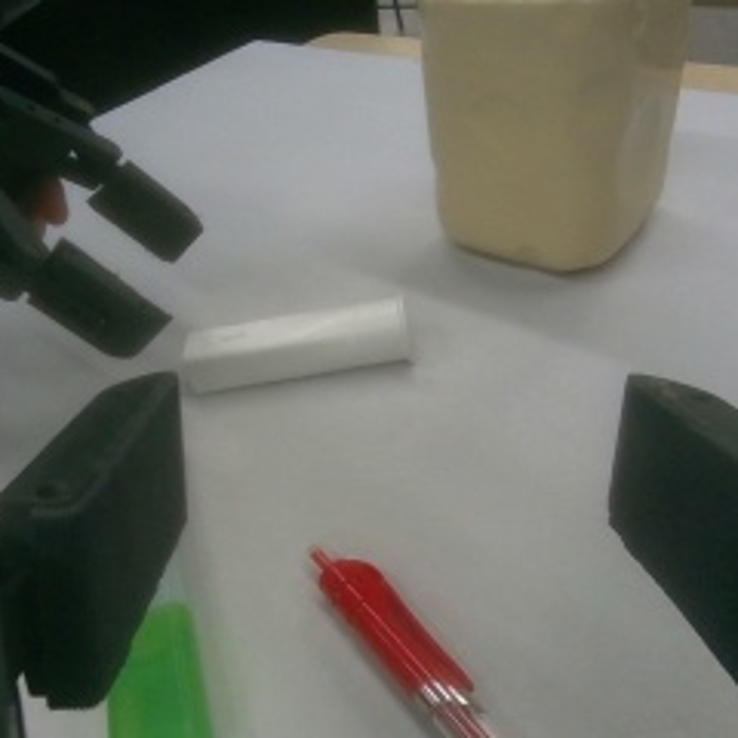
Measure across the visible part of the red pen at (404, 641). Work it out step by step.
True span ≈ 1.3 cm
Endpoints: (382, 660), (420, 629)
Span in the image = √((420 - 382)² + (660 - 629)²) = 49 px
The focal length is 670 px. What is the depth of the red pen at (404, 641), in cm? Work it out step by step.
Distance from the camera = focal length · true span / span in the image = 670 · 1.3 / 49 = 17.8 cm
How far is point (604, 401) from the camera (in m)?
0.231
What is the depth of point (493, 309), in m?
0.279
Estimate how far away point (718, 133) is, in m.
0.355
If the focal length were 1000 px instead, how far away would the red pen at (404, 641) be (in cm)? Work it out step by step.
Distance from the camera = focal length · true span / span in the image = 1000 · 1.3 / 49 = 26.5 cm
